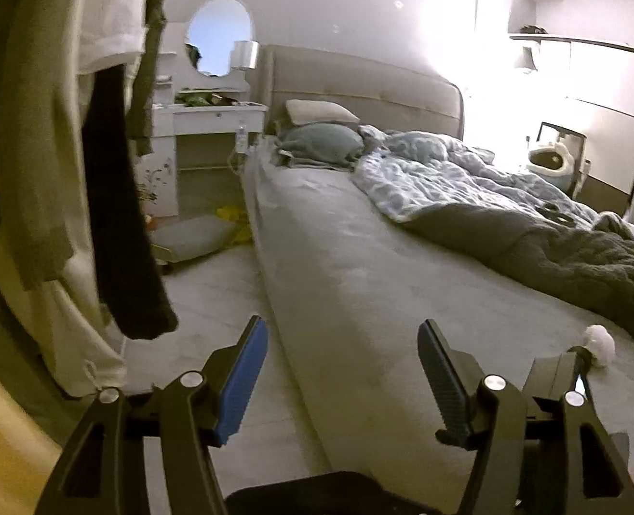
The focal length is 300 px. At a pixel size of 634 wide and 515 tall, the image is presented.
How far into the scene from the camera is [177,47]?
1.243 metres

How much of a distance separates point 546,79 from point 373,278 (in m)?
2.626

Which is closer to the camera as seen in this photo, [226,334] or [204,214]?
[226,334]

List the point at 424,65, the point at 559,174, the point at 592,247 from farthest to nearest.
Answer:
the point at 424,65
the point at 559,174
the point at 592,247

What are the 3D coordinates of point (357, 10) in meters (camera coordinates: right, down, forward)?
(0.234, -1.646, 1.459)

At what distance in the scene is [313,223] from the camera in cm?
69.2

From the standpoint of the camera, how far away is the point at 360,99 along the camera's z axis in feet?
5.287

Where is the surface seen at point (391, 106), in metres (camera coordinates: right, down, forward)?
(0.469, -0.971, 1.689)

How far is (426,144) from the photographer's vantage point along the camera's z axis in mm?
1428

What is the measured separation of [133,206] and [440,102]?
2.116m

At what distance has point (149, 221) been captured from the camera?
1339mm

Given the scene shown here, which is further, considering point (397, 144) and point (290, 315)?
point (397, 144)

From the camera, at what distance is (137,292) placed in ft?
1.476

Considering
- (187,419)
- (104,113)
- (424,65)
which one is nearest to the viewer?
(187,419)

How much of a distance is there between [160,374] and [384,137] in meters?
1.499

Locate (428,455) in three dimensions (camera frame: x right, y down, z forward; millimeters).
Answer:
(111, 209, 242)

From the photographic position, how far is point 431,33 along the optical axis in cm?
164.9

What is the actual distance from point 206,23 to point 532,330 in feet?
6.529

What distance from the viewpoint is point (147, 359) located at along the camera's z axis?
754 millimetres

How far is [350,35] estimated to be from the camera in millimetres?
1536

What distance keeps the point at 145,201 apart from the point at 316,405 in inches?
54.22

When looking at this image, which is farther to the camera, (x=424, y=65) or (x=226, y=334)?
(x=424, y=65)

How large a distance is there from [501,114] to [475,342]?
260.1 cm
